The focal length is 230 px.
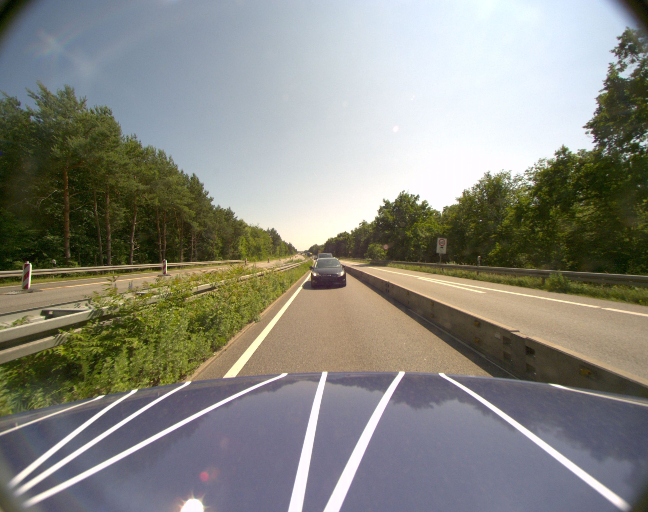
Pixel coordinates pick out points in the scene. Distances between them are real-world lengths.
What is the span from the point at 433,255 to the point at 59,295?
135ft

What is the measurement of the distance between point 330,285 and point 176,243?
35.4m

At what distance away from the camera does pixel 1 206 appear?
18.3 metres

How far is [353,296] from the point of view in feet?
30.4

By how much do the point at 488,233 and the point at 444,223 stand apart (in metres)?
9.83

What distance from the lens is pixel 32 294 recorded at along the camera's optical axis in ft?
30.0

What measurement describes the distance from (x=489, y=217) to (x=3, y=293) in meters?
46.0

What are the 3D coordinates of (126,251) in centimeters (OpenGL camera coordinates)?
(-2453, 83, -2811)

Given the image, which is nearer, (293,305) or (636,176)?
(293,305)

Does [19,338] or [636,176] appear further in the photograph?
[636,176]

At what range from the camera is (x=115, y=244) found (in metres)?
25.0

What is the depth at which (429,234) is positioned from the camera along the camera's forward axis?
32883 mm

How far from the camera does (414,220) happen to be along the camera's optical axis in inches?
1379

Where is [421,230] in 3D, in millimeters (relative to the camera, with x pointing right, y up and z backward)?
(13991, 4036, -33134)

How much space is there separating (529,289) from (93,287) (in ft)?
67.0

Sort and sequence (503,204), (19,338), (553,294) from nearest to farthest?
(19,338) → (553,294) → (503,204)

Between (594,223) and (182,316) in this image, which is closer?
(182,316)

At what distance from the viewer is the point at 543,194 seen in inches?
899

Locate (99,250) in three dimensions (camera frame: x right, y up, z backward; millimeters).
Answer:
(-23225, 782, -23400)

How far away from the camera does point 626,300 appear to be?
6815mm

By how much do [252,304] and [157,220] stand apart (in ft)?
109

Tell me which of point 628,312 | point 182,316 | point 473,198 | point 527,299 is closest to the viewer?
point 182,316

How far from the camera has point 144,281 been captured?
1425 centimetres
